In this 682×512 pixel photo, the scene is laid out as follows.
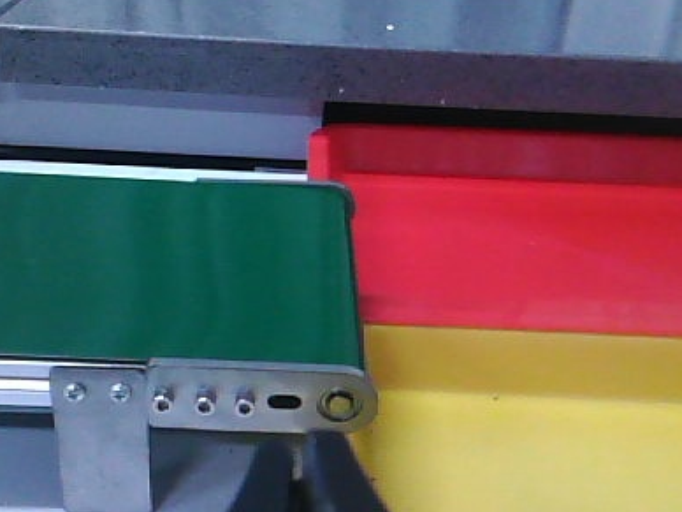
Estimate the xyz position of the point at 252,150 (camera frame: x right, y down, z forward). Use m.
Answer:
(-0.064, -0.075, 0.617)

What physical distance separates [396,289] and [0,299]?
0.22 m

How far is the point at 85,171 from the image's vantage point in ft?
1.96

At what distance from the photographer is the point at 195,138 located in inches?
24.06

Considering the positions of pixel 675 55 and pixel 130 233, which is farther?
pixel 675 55

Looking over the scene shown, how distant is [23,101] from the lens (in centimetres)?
59.3

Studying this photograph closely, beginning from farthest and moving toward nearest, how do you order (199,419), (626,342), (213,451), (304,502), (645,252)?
(645,252)
(626,342)
(213,451)
(199,419)
(304,502)

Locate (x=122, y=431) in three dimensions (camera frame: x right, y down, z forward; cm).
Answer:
(-7.9, 6.4, 31.0)

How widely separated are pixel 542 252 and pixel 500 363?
14.4cm

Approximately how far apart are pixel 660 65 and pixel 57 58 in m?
0.39

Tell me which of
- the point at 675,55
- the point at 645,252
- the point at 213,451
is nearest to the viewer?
the point at 213,451

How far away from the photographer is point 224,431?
325 mm

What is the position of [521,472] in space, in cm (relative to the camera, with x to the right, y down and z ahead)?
(7.4, 8.9, 36.0)

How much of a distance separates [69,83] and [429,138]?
0.813ft

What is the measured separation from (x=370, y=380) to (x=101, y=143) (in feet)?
1.24

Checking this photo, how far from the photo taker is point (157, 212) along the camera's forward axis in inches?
15.77

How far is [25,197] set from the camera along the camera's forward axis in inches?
15.92

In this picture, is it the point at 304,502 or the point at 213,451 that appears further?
the point at 213,451

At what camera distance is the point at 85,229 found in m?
0.38

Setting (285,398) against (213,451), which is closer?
(285,398)

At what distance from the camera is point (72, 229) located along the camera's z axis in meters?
0.38

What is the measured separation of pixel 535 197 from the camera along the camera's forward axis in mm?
596

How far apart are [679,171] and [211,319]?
0.41m
